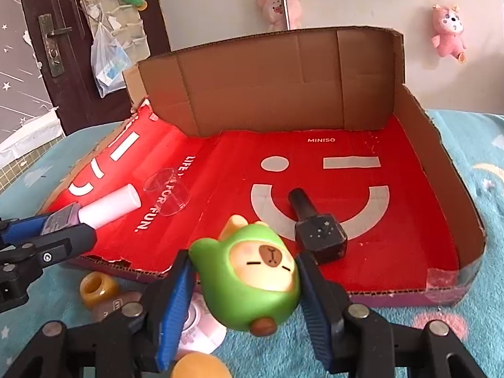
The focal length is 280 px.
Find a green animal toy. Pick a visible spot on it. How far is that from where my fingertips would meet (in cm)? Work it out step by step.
Where the fingertips would meet: pixel (246, 264), depth: about 12.9 cm
Green animal toy: pixel (247, 270), depth: about 9.4 cm
Forward = object depth - fingertip depth = 9.4 - 12.9 = -3.5 cm
Right of the fingertips: about 0.0 cm
Down from the fingertips: about -0.8 cm
Total distance = sqrt(forward^2 + right^2 + down^2) = sqrt((-3.5)^2 + 0.0^2 + (-0.8)^2) = 3.6 cm
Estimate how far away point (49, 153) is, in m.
0.55
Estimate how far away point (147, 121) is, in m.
0.40
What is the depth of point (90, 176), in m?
0.30
